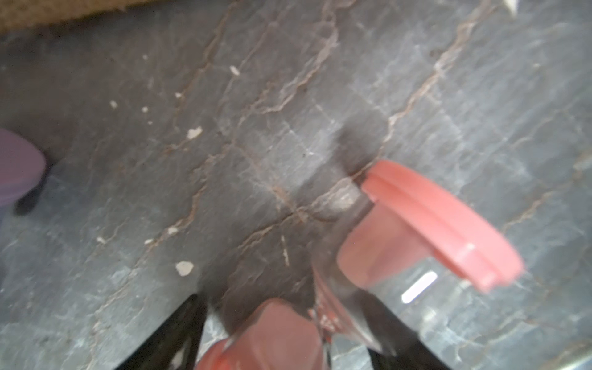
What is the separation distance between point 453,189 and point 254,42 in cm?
9.7

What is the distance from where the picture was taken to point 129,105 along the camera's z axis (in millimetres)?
79

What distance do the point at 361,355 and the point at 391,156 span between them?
92 mm

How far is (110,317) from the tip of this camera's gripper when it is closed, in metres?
0.084

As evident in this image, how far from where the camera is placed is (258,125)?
0.266 feet

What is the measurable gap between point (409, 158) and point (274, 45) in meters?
0.066

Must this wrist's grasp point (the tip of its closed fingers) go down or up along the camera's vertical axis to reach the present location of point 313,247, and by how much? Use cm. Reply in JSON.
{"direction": "up", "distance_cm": 2.5}

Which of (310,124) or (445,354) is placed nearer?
(310,124)

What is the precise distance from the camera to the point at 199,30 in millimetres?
74

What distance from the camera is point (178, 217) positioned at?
0.088 meters

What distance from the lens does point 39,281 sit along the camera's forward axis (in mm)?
94

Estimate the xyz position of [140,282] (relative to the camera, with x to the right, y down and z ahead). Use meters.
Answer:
(-0.066, 0.041, 0.094)

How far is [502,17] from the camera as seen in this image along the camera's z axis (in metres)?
0.074

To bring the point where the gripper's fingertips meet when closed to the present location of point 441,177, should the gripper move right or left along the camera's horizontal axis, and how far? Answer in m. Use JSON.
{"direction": "right", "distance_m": 0.064}

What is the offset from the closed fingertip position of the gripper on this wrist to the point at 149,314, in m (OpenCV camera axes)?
(-0.065, 0.006, 0.003)

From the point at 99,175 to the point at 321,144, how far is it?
0.297ft

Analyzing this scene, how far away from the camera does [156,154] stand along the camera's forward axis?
3.27 inches

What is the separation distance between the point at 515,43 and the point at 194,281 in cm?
15.5

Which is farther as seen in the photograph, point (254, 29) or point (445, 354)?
point (445, 354)

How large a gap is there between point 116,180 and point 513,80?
0.525 ft

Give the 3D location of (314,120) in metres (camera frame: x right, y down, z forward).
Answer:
(0.011, -0.024, 0.081)

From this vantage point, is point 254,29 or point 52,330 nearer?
point 254,29

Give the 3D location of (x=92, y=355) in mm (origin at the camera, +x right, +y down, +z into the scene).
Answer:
(-95, 78, 102)

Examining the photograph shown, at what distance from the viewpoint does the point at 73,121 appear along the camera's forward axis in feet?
0.263

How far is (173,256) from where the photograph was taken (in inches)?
3.62
